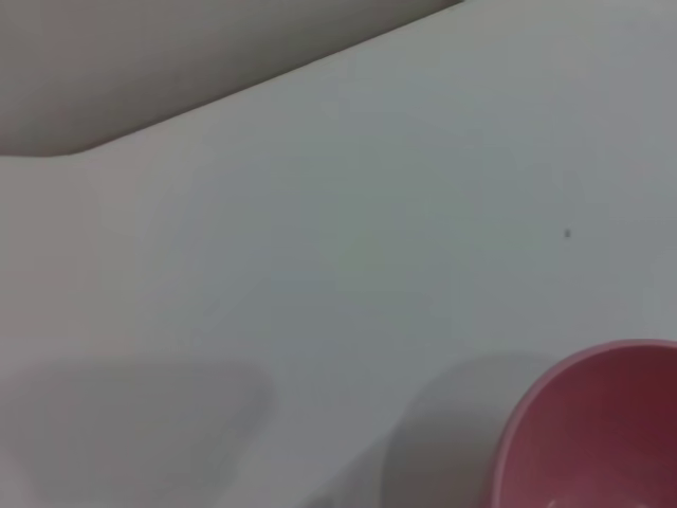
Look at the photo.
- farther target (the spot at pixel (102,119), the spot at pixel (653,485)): the spot at pixel (102,119)
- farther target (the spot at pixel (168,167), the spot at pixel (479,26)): the spot at pixel (479,26)
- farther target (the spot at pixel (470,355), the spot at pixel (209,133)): the spot at pixel (209,133)
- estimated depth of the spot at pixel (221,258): 31.4 cm
